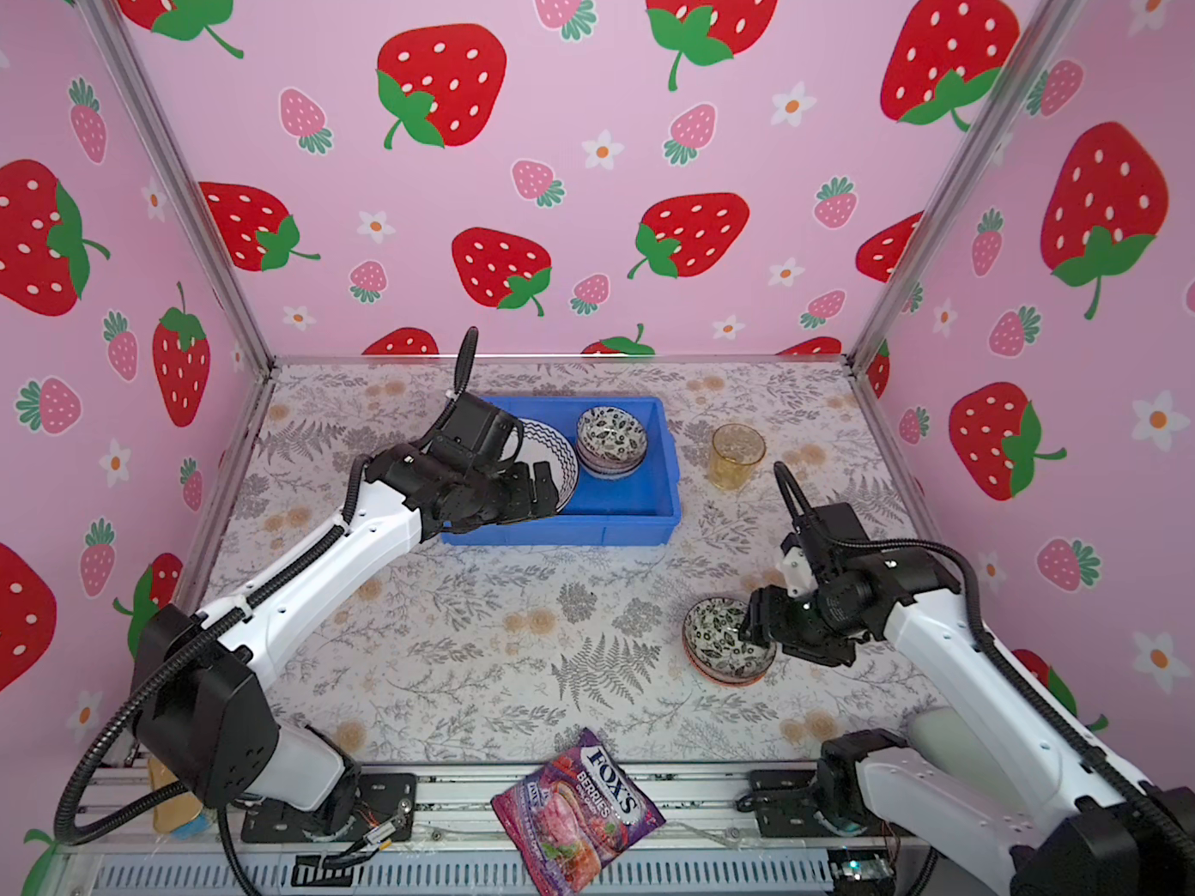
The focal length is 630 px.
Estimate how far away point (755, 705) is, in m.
0.83
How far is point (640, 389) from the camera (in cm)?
119.8
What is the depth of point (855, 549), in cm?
64.5
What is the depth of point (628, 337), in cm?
124.1
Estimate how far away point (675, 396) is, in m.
1.19
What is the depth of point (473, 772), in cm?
78.8
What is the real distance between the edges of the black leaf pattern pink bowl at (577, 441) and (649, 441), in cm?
11.8
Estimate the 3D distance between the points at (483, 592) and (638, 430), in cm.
35.8
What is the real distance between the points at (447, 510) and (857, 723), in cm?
64.4
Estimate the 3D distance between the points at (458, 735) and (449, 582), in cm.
21.4
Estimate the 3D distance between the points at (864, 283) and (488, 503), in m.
0.87
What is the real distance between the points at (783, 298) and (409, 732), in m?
0.96
